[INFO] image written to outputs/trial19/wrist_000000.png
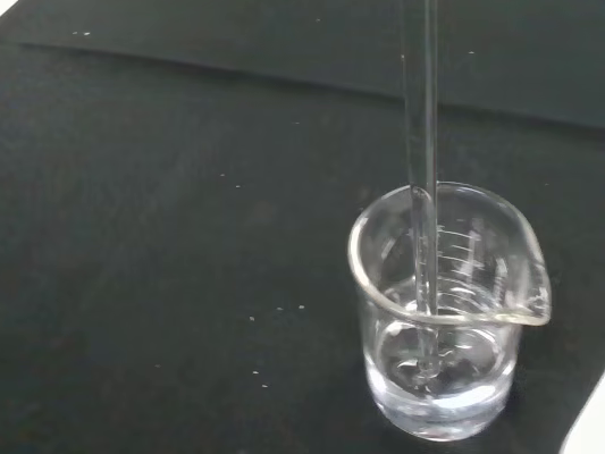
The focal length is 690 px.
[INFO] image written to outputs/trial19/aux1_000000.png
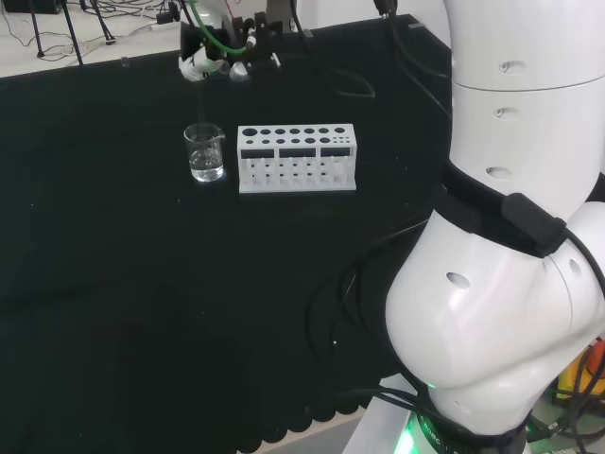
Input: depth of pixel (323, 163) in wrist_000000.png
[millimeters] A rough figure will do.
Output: 428 mm.
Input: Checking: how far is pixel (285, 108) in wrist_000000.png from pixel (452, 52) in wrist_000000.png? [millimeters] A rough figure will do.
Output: 125 mm.
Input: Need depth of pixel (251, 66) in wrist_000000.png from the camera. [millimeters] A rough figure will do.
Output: 504 mm.
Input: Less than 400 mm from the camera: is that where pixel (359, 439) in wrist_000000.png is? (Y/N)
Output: Y.
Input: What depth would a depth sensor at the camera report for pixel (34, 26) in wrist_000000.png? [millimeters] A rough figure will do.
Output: 572 mm.
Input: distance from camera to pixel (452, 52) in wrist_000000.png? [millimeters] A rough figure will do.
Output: 487 mm.
